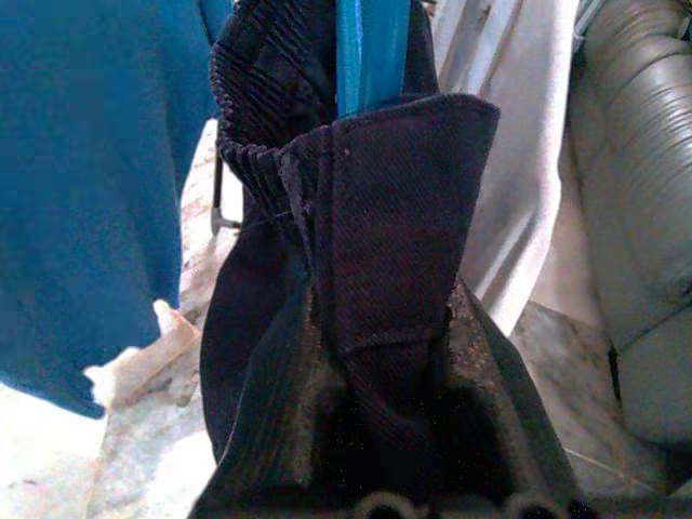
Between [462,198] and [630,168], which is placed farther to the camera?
[630,168]

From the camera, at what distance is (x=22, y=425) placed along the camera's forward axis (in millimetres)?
737

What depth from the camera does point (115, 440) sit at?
73.8 centimetres

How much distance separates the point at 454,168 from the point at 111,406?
878mm

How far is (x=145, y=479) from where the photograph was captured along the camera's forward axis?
2.311 feet

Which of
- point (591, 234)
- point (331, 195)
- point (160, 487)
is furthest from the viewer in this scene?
point (591, 234)

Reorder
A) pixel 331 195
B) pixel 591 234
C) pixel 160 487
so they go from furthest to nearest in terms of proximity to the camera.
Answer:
1. pixel 591 234
2. pixel 160 487
3. pixel 331 195

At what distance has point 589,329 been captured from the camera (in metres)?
0.982

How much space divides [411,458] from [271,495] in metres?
0.020

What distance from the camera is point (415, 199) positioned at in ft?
0.200

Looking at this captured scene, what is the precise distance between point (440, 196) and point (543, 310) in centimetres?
104.7

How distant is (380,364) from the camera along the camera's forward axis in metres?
0.063

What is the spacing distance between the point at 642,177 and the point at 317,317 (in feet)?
3.204

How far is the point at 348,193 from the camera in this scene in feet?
0.196

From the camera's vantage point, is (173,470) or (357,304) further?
(173,470)

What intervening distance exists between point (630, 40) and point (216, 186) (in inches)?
40.98

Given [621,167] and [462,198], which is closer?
[462,198]

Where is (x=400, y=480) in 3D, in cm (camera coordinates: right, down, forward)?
(0.8, 3.2, 6.2)

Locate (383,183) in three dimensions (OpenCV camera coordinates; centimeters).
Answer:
(0.5, -1.0, 6.0)

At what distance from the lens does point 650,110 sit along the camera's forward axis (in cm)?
87.8

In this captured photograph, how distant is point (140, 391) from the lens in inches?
31.35

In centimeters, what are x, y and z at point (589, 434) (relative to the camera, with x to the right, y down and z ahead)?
(47.1, 34.7, 84.4)
